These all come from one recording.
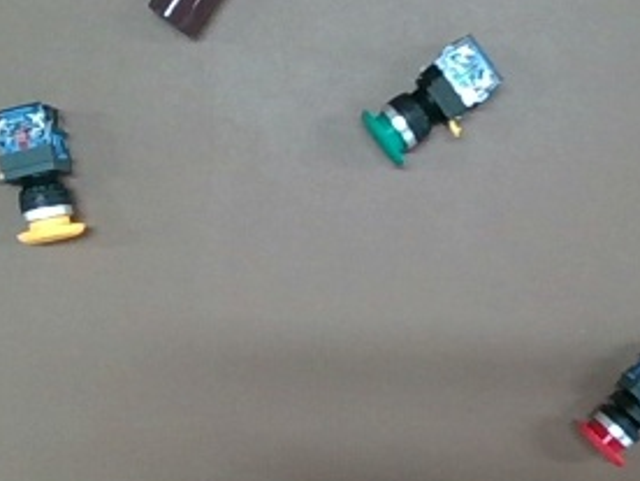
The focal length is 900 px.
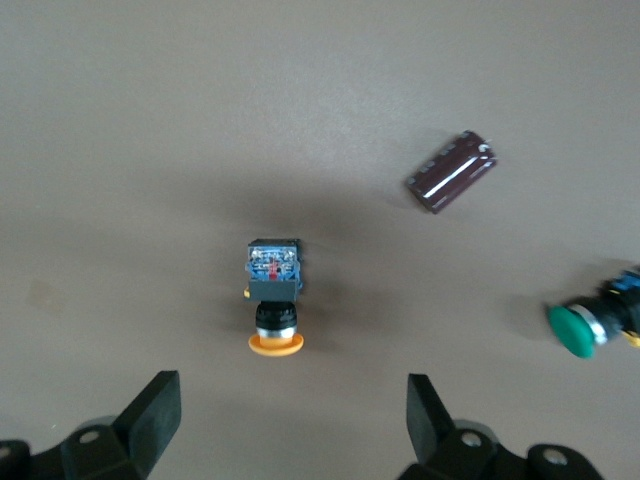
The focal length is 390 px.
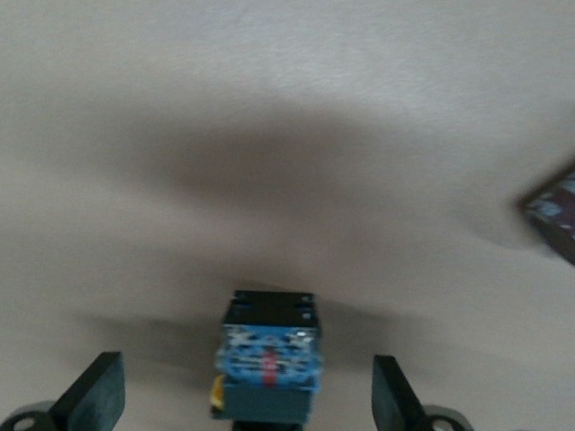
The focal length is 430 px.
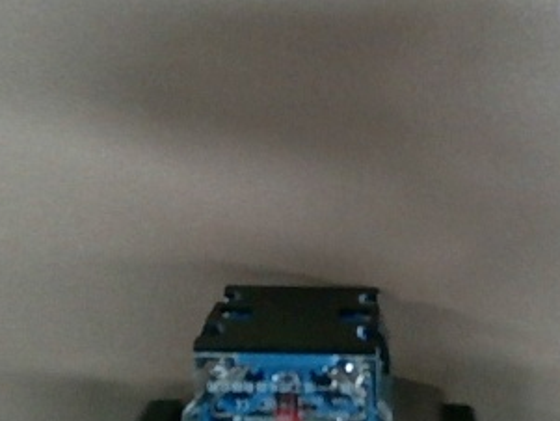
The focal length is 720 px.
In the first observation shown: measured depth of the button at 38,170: 54.0 centimetres
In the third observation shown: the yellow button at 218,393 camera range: 15.7 centimetres
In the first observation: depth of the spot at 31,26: 56.3 centimetres
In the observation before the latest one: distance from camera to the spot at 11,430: 10.1 centimetres
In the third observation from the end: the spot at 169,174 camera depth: 28.1 centimetres
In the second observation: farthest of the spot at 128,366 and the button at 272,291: The spot at 128,366
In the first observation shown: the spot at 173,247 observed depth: 56.6 centimetres
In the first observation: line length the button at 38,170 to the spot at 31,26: 9.1 centimetres
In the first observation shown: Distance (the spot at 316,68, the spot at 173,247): 14.0 centimetres
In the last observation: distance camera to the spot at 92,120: 14.5 centimetres
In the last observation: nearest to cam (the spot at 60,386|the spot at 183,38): The spot at 183,38
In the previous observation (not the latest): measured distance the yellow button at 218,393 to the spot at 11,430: 7.1 centimetres
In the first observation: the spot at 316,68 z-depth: 55.0 centimetres
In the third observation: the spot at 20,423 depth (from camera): 10.4 centimetres
